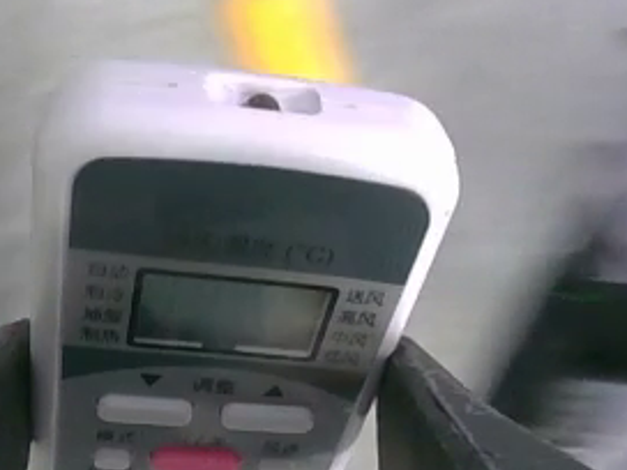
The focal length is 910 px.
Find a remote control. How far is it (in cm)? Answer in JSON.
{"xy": [245, 240], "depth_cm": 11.6}
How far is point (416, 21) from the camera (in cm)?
48.7
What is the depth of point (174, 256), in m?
0.117
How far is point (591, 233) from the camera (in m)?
0.707
